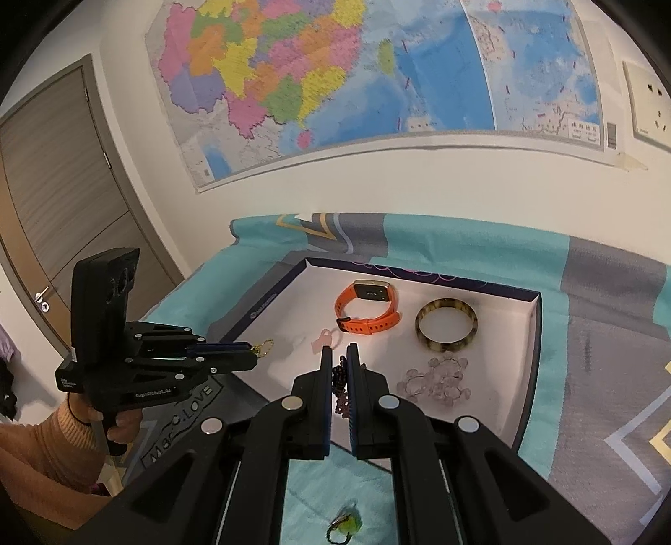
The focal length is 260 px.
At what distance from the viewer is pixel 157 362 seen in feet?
0.491

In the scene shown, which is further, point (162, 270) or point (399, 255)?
point (162, 270)

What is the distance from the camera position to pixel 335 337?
0.264 metres

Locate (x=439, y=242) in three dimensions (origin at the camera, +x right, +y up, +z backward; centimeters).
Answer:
(13.3, 6.2, -31.3)

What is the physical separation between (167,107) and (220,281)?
0.574m

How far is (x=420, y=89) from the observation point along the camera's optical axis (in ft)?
0.699

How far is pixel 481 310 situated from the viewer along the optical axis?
22.7cm

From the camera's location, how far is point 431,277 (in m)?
0.254

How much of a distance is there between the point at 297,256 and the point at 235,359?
10.18 inches

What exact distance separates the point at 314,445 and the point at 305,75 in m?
0.404

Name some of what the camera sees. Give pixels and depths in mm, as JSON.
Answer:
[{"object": "map", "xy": [336, 75], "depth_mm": 248}]

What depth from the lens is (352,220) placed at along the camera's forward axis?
0.387 m

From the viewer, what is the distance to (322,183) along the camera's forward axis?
1.298ft

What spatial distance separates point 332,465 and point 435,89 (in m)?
0.375

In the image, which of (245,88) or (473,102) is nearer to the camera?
(473,102)

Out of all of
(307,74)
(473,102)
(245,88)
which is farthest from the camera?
(245,88)

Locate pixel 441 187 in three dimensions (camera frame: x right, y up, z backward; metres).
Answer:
(0.131, 0.128, -0.285)

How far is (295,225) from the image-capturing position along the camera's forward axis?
469 millimetres
